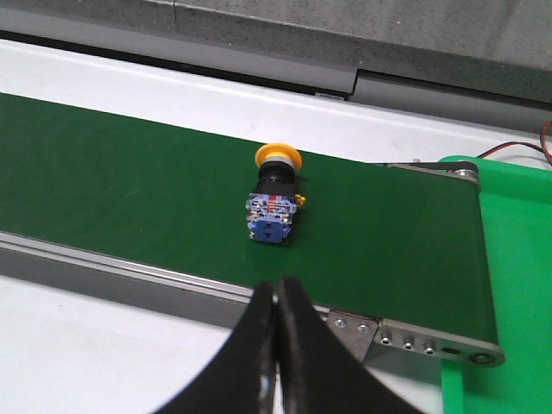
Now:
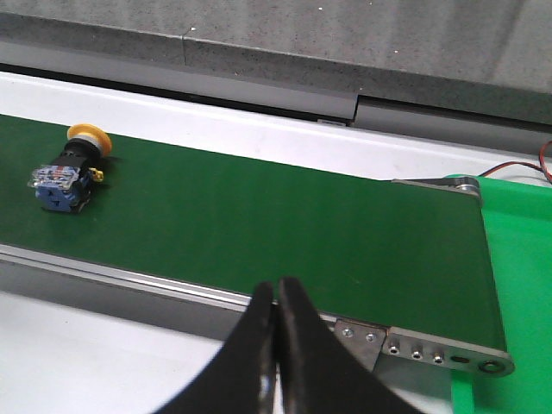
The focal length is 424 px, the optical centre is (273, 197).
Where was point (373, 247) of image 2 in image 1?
[369, 236]
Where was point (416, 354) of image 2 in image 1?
[407, 345]
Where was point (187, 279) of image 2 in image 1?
[180, 268]
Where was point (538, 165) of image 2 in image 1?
[539, 145]
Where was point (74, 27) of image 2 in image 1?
out of view
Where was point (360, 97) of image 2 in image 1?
[359, 70]
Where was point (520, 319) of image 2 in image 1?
[512, 305]
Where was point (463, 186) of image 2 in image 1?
[461, 171]
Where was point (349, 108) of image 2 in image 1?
[348, 81]
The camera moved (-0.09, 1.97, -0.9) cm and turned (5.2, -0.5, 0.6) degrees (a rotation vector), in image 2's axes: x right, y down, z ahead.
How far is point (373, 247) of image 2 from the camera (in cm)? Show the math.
Same point in image 1: (369, 236)
Lens distortion: small
Corrected for the turn = (369, 236) rotated by (-5.2, 0.5, -0.6) degrees = (375, 274)
Disparity in y = 274 − 247 = 27 px
Pixels from centre = 274 − 197 = 77 px
Depth = (focal length × move down − pixels from centre × move ahead) ÷ disparity = (424 × 1.97 − 77 × (-0.9)) ÷ 27 = (835.28 − (-69.3)) ÷ 27 = 904.58 ÷ 27 = 33.5 cm
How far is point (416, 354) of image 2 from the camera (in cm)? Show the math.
Same point in image 1: (407, 345)
Lens distortion: small
Corrected for the turn = (407, 345) rotated by (-5.2, 0.5, -0.6) degrees = (418, 389)
Disparity in y = 389 − 354 = 35 px
Pixels from centre = 389 − 197 = 192 px
Depth = (focal length × move down − pixels from centre × move ahead) ÷ disparity = (424 × 1.97 − 192 × (-0.9)) ÷ 35 = (835.28 − (-172.8)) ÷ 35 = 1008.08 ÷ 35 = 28.8 cm
